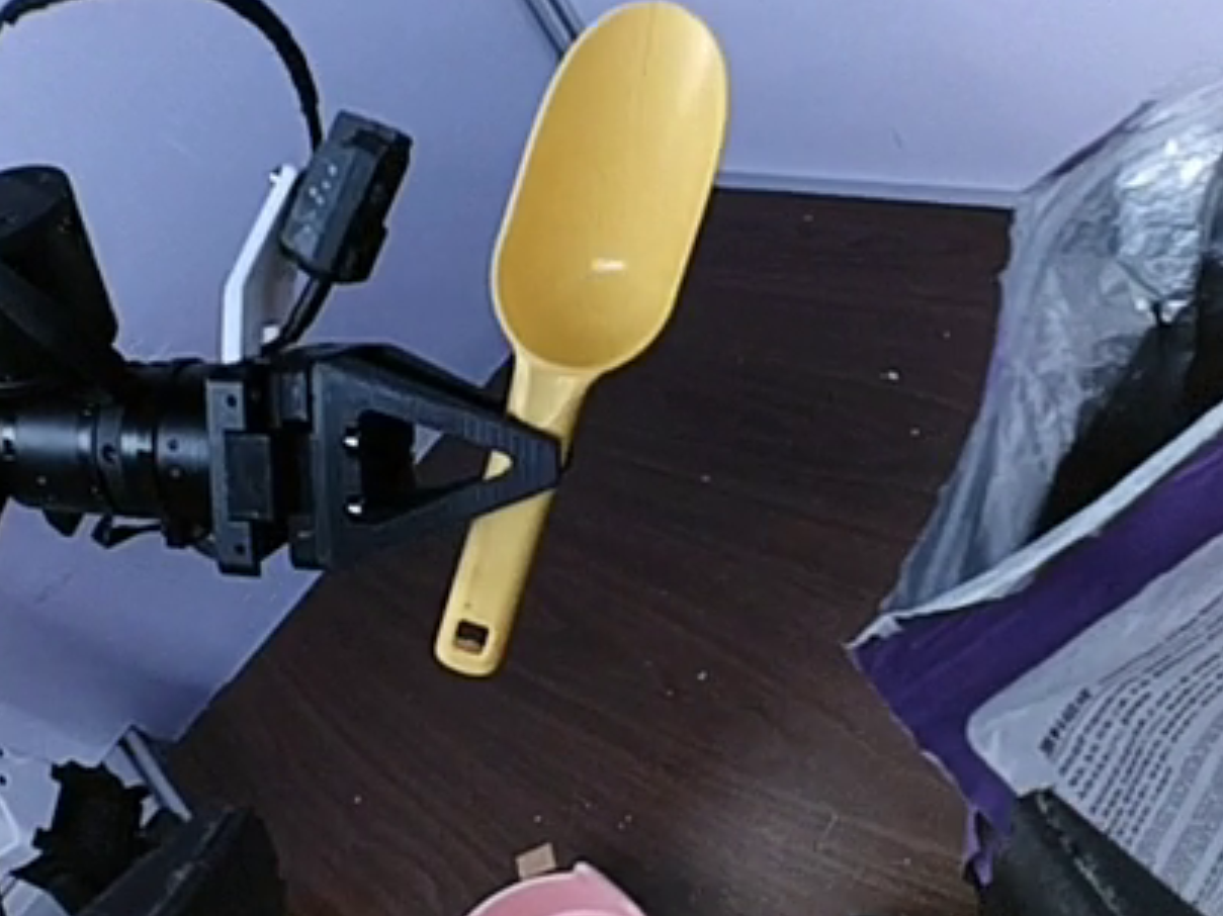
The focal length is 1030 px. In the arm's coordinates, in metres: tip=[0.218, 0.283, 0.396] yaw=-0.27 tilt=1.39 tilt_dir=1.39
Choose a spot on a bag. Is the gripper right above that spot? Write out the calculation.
Bag: pixel (1166, 605)
Where the gripper would land: below the picture
Gap right in the picture ≈ 0.076 m
Gap up in the picture ≈ 0.085 m
Picture right, in the arm's axes = (cos(yaw), sin(yaw)) = (cos(-0.27), sin(-0.27)) = (0.964, -0.267)
Picture up, in the arm's axes = (-sin(yaw), cos(yaw)) = (0.267, 0.964)
Move = gap right · picture right + gap up · picture up = 0.076 · (0.964, -0.267) + 0.085 · (0.267, 0.964) = (0.096, 0.062) m
Goal = tip + move = (0.218, 0.283) + (0.096, 0.062) = (0.314, 0.345) m
Length of the move = √(0.096² + 0.062²) = 0.114 m
Lined up (within 0.02 m)? 0.114 ≥ 0.02, so no
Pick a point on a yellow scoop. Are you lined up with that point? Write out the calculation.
Yellow scoop: pixel (620, 159)
Where the gripper would land: below the picture
Gap right in the picture ≈ -0.023 m
Gap up in the picture ≈ 0.255 m
Picture right, in the arm's axes = (cos(yaw), sin(yaw)) = (cos(-0.27), sin(-0.27)) = (0.964, -0.267)
Picture up, in the arm's axes = (-sin(yaw), cos(yaw)) = (0.267, 0.964)
Move = gap right · picture right + gap up · picture up = -0.023 · (0.964, -0.267) + 0.255 · (0.267, 0.964) = (0.046, 0.252) m
Goal = tip + move = (0.218, 0.283) + (0.046, 0.252) = (0.264, 0.535) m
Length of the move = √(0.046² + 0.252²) = 0.256 m
Lined up (within 0.02 m)? 0.256 ≥ 0.02, so no
